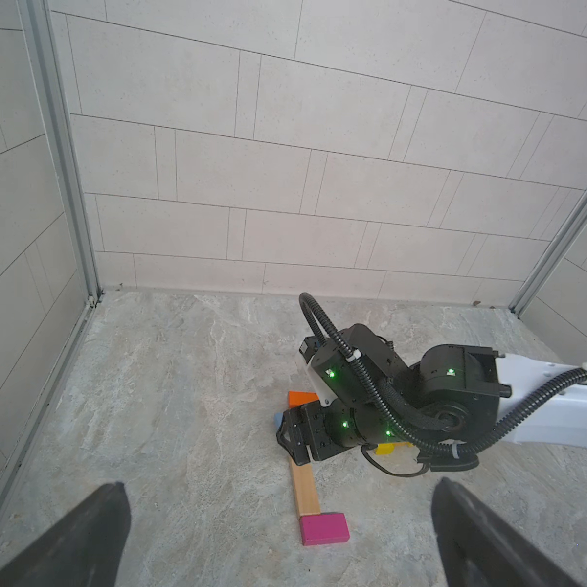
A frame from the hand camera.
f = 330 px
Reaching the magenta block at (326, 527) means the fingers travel 5.6 cm right, 33.0 cm down and 19.1 cm forward.
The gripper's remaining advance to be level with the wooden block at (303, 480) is 24.3 cm.
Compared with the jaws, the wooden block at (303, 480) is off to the right.
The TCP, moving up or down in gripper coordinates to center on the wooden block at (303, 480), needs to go 31.6 cm down.
